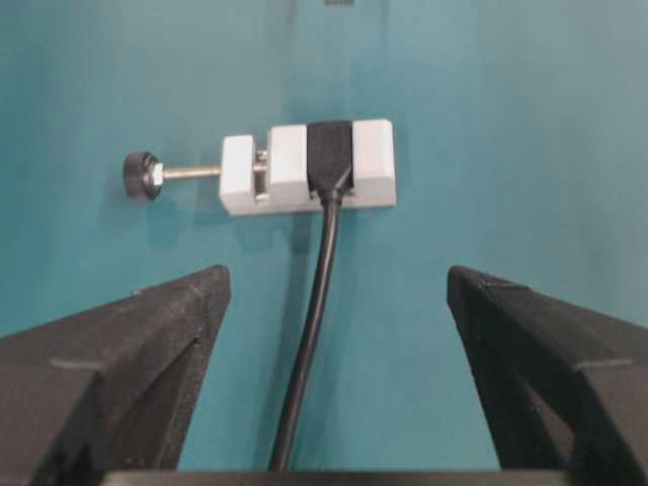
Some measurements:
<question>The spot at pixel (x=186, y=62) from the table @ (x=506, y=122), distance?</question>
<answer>150 millimetres</answer>
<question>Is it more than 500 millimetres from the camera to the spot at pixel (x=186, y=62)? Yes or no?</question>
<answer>No</answer>
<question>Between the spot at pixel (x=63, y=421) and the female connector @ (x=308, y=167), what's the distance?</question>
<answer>179 millimetres</answer>
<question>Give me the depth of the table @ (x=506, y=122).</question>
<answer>269 millimetres</answer>
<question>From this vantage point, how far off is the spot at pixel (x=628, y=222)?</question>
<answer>243 millimetres</answer>
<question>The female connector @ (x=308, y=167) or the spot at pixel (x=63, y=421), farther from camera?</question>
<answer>The female connector @ (x=308, y=167)</answer>
